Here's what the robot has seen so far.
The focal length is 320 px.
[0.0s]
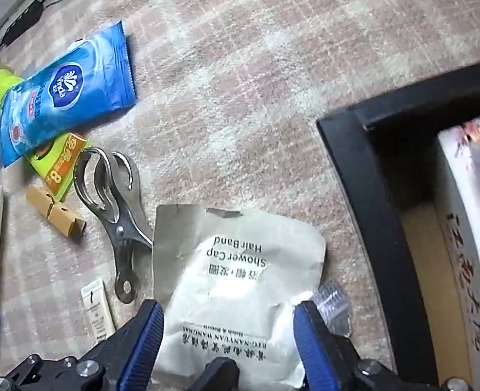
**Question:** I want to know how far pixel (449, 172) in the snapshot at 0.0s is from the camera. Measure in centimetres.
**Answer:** 8.7 cm

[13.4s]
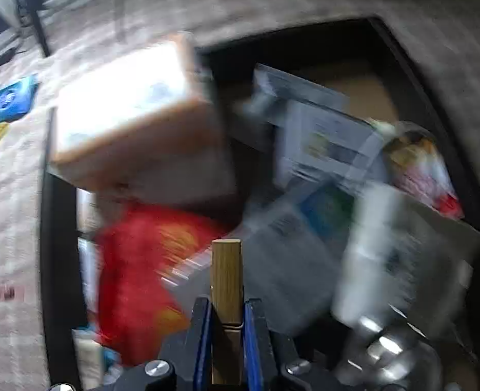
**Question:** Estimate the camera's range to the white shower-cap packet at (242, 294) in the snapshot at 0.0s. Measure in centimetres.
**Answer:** 12.3 cm

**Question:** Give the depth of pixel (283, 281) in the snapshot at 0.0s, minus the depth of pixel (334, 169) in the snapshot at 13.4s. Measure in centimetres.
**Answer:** -5.5 cm

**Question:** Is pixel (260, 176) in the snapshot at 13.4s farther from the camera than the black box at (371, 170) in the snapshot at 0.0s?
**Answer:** yes

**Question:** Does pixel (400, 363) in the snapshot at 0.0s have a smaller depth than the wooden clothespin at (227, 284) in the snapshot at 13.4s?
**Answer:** yes

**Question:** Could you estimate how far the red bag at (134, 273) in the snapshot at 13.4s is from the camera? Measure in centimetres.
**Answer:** 16.1 cm

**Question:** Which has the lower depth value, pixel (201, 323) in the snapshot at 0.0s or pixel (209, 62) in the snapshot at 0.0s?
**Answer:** pixel (201, 323) in the snapshot at 0.0s

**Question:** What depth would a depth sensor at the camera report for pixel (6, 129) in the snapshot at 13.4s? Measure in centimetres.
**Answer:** 33.5 cm

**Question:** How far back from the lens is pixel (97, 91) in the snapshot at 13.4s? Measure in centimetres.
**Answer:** 19.7 cm

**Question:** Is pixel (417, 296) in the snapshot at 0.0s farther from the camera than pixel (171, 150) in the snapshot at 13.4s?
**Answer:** no

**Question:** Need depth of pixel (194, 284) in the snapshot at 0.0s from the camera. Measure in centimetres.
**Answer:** 13.0 cm

